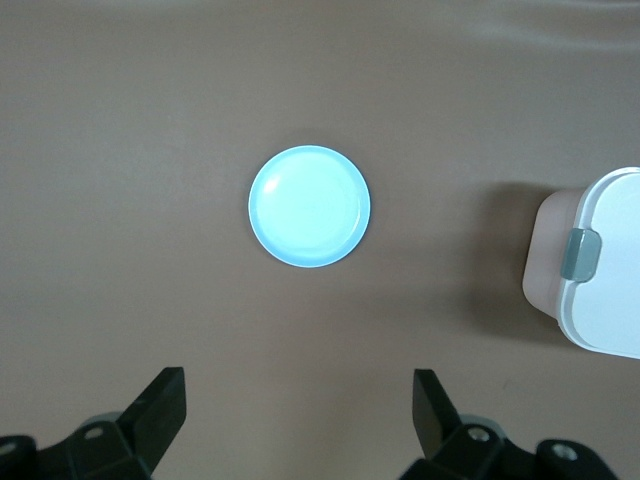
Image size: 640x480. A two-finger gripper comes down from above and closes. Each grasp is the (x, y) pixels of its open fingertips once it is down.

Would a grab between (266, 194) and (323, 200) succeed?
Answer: No

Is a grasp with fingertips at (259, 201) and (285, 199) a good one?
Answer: No

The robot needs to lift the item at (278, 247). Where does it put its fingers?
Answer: [[255, 242], [303, 211]]

